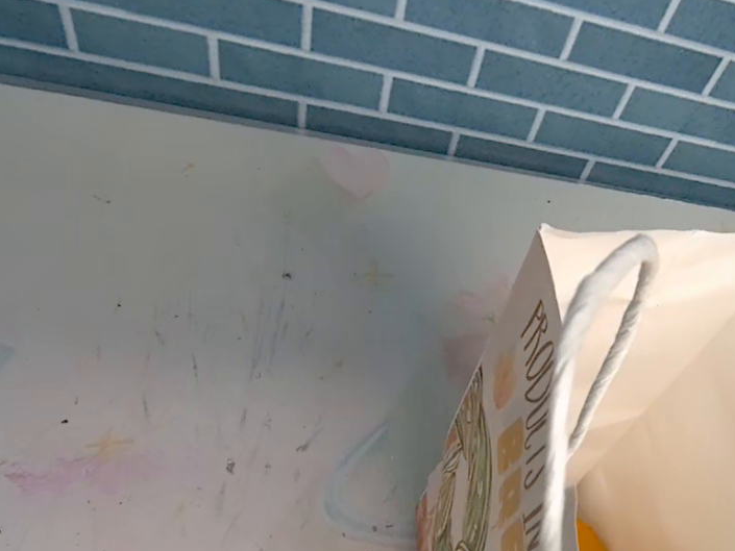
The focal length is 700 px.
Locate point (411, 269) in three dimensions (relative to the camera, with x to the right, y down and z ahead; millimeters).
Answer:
(35, -2, 537)

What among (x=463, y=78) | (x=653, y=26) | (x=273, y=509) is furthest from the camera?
(x=463, y=78)

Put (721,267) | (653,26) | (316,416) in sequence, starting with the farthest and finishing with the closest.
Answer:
(653,26) > (316,416) > (721,267)

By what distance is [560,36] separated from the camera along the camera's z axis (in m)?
0.54

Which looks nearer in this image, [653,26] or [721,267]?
[721,267]

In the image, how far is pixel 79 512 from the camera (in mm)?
419

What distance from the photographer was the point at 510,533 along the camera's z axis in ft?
0.66

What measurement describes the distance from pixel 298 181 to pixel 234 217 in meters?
0.06

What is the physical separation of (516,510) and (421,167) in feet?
1.39

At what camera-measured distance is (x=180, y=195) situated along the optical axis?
54.9 cm

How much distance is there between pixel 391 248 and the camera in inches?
21.47

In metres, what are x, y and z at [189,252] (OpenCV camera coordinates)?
(-0.113, -0.011, 0.523)

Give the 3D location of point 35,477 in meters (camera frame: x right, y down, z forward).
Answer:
(-0.174, 0.106, 0.429)

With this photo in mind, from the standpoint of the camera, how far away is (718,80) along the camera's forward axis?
547 mm

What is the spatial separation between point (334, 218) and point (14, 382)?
22.1 centimetres

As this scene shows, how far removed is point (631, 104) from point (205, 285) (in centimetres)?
36.1

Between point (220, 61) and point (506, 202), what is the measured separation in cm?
23.7

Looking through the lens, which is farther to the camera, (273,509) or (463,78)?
(463,78)

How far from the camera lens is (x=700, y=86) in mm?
554

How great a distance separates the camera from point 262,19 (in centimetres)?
56.2

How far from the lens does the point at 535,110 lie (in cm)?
59.3

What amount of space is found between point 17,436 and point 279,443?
0.450 feet
